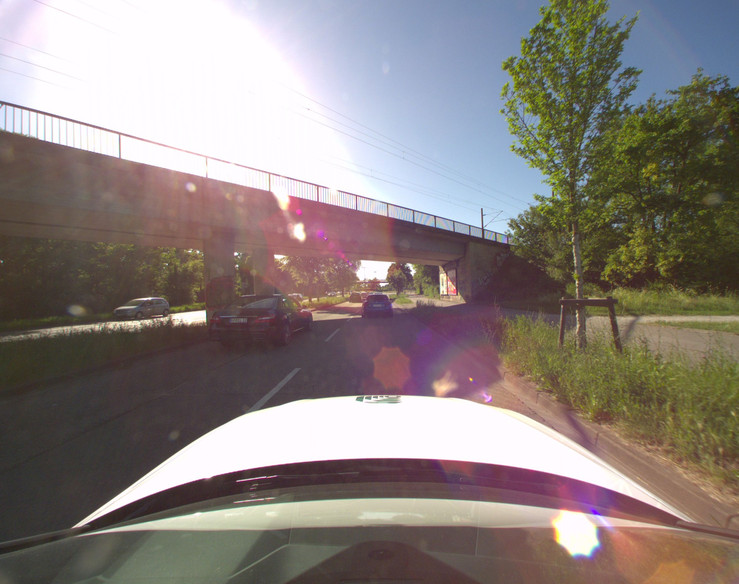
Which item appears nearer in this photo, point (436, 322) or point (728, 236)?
point (436, 322)

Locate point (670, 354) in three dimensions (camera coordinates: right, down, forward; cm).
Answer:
(359, 77, 336)

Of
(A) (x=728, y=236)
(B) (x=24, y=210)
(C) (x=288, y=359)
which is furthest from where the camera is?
(A) (x=728, y=236)

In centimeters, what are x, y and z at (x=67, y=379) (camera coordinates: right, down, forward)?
(-536, 153, 484)

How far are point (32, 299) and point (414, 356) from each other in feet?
103

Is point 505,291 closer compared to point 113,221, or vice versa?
point 113,221

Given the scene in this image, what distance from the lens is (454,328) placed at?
28.1ft

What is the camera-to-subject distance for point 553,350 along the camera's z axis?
4.32 metres

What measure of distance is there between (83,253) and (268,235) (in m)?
23.6

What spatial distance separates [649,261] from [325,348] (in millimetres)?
16956

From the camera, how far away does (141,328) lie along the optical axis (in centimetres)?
862

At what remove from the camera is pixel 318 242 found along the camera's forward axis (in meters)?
16.7

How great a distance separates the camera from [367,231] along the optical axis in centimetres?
1776

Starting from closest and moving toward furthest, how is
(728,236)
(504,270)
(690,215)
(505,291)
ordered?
(690,215) → (728,236) → (505,291) → (504,270)

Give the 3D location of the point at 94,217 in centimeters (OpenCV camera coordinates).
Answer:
(-1048, -267, 1033)

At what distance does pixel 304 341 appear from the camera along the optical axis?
853cm

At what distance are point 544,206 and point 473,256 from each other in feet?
67.8

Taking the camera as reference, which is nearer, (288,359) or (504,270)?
(288,359)

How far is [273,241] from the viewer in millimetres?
16066

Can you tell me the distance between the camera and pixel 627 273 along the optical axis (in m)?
14.1

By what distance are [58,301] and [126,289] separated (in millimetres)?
8223

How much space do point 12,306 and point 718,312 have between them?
40.2m

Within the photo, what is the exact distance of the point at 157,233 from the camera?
13073 mm
